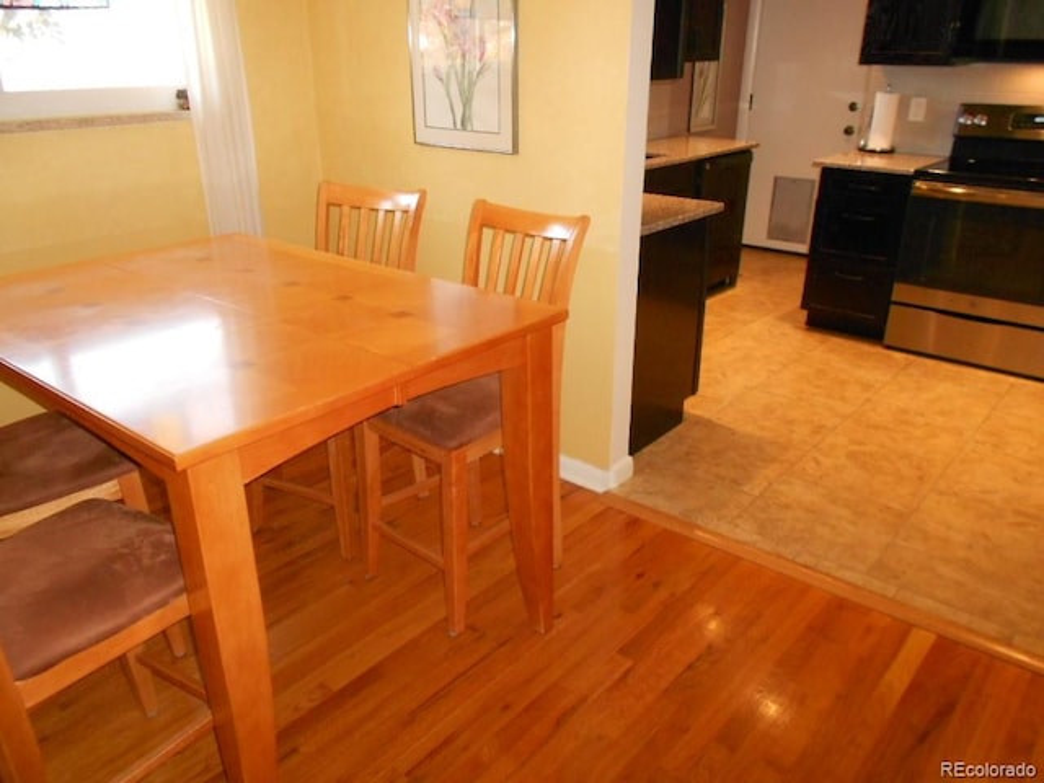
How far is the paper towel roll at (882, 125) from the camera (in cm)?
446.1
